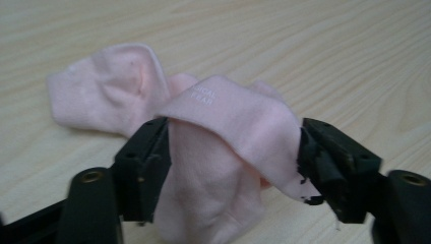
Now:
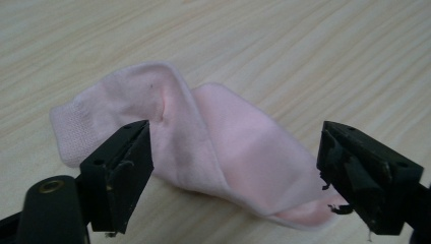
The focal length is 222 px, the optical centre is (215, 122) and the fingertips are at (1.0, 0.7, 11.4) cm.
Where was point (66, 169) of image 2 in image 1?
[55, 126]
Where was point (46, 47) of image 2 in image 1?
[50, 31]
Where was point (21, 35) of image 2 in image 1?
[29, 19]
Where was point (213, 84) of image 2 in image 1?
[187, 74]
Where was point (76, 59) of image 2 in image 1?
[76, 44]
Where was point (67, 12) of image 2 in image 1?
[72, 7]
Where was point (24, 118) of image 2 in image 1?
[23, 85]
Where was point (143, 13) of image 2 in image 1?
[137, 16]
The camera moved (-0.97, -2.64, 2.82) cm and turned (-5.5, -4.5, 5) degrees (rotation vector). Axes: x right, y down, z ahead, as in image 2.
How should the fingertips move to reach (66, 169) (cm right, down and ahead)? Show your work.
Match in image 1: (55, 126)
Lens distortion: small
Without the rotation = (55, 126) rotated by (5.5, 4.5, -5) degrees = (80, 118)
Disparity in y = 118 - 169 = -51 px
Pixels from centre = 118 - 122 = -4 px
Depth = (focal length * move down - pixels from centre * move ahead) / disparity = (222 * (-2.64) - (-4) * 2.82) / (-51) = (-586.08 - (-11.28)) / (-51) = -574.8 / (-51) = 11.3 cm
Right of the camera = (x - centre x) * depth / focal length = (66 - 215) * 11.3 / 222 = -7.6 cm
Down from the camera = (y - centre y) * depth / focal length = (169 - 122) * 11.3 / 222 = 2.4 cm
Offset = (right, down, depth) - fingertips = (-7.6, 2.4, 11.3) - (1.0, 0.7, 11.4) = (-8.6, 1.7, -0.1) cm
Would the fingertips close on that exact spot? no
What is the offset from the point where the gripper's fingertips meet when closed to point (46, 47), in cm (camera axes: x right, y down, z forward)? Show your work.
Match in image 1: (50, 31)
Lens distortion: small
Without the rotation = (50, 31) rotated by (5.5, 4.5, -5) degrees = (62, 25)
Disparity in y = 25 - 47 = -22 px
Pixels from centre = 25 - 122 = -97 px
Depth = (focal length * move down - pixels from centre * move ahead) / disparity = (222 * (-2.64) - (-97) * 2.82) / (-22) = (-586.08 - (-273.54)) / (-22) = -312.54 / (-22) = 14.2 cm
Right of the camera ≈ -11.0 cm
Down from the camera ≈ -4.9 cm
Offset = (right, down, depth) - fingertips = (-11.0, -4.9, 14.2) - (1.0, 0.7, 11.4) = (-12.0, -5.6, 2.8) cm
Would the fingertips close on that exact spot? no
